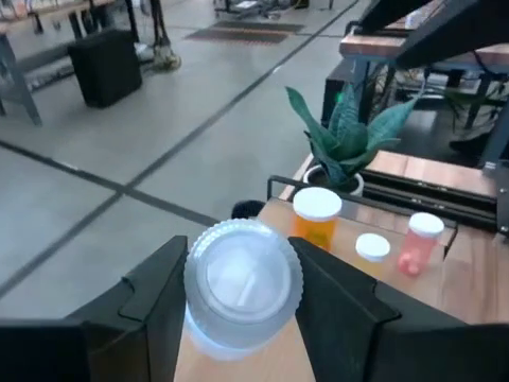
Q: Give me the width of the pink bottle, please.
A) 4.4 cm B) 2.6 cm
A: B
Q: How far is the pink bottle from me, looking through this camera?
A) 284.4 cm B) 30.1 cm C) 63.6 cm D) 134.5 cm
A: B
